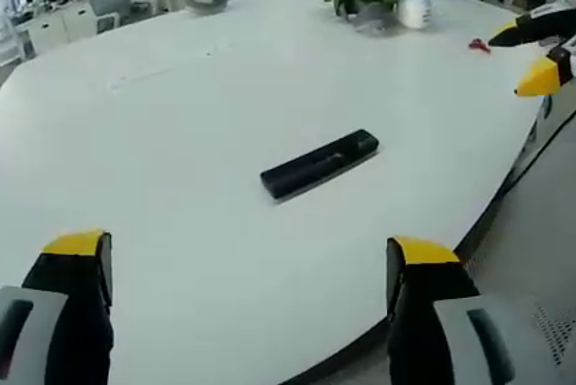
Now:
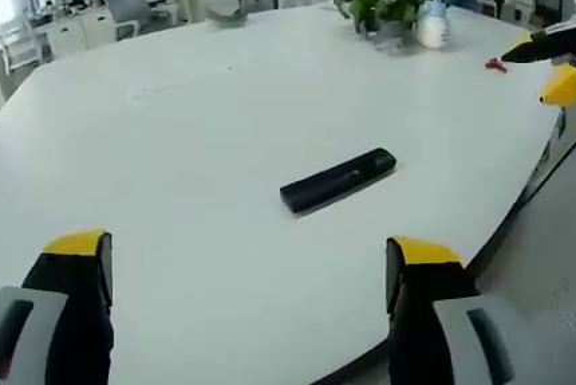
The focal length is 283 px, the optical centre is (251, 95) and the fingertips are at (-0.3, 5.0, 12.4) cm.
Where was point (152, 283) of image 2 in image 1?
[140, 276]
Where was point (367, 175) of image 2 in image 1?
[350, 157]
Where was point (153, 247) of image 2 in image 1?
[140, 239]
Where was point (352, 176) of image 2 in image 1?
[334, 159]
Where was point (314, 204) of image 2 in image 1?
[295, 189]
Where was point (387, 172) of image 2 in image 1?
[370, 154]
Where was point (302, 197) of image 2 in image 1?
[283, 182]
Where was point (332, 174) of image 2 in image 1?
[313, 157]
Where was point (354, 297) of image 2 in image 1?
[342, 282]
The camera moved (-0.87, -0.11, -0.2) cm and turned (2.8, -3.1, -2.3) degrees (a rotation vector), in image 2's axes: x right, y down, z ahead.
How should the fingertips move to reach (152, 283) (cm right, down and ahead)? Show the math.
Match in image 1: (140, 276)
Lens distortion: too large to triangulate
Depth ≈ 21.3 cm
Right of the camera ≈ -9.4 cm
Down from the camera ≈ 17.8 cm
From the fingertips = (right, down, depth) − fingertips = (-9.4, 17.8, 21.3) − (-0.3, 5.0, 12.4) = (-9.1, 12.8, 8.9) cm
Between the fingers? no
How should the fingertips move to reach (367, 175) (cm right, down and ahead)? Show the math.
Match in image 1: (350, 157)
Lens distortion: too large to triangulate
Depth ≈ 30.5 cm
Right of the camera ≈ 13.7 cm
Down from the camera ≈ 9.4 cm
From the fingertips = (right, down, depth) − fingertips = (13.7, 9.4, 30.5) − (-0.3, 5.0, 12.4) = (14.0, 4.4, 18.1) cm
Between the fingers? no
